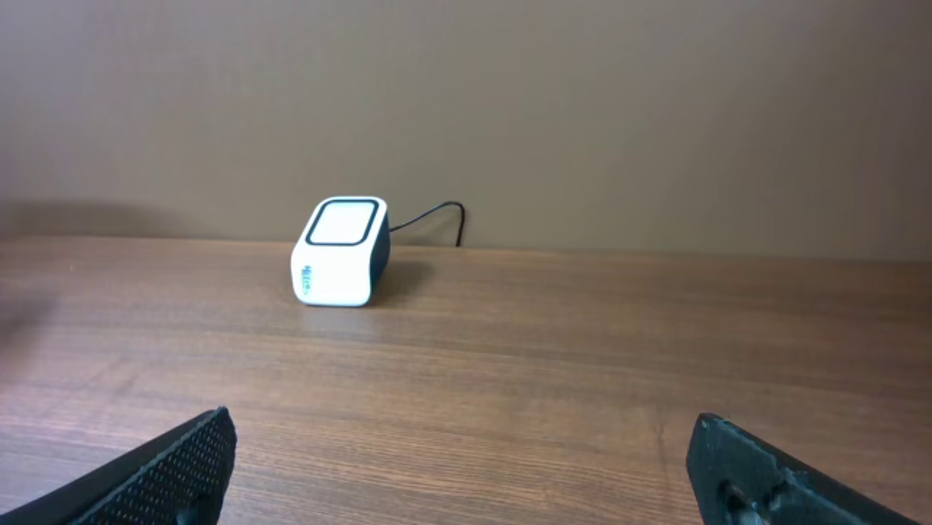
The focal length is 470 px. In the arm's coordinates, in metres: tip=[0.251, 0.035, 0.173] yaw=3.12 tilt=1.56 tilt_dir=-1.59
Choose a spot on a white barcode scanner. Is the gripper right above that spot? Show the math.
White barcode scanner: pixel (344, 242)
Where the gripper would land: below the picture
Offset right in the picture ≈ -0.136 m
Offset up in the picture ≈ 0.395 m
Picture right, in the arm's axes = (cos(yaw), sin(yaw)) = (cos(3.12), sin(3.12)) = (-1.000, 0.022)
Picture up, in the arm's axes = (-sin(yaw), cos(yaw)) = (-0.022, -1.000)
Move = offset right × picture right + offset up × picture up = -0.136 × (-1.000, 0.022) + 0.395 × (-0.022, -1.000) = (0.127, -0.398) m
Target = tip + move = (0.251, 0.035) + (0.127, -0.398) = (0.378, -0.363) m
Length of the move = √(0.127² + (-0.398)²) = 0.418 m
Lined up (within 0.02 m)? 0.418 ≥ 0.02, so no
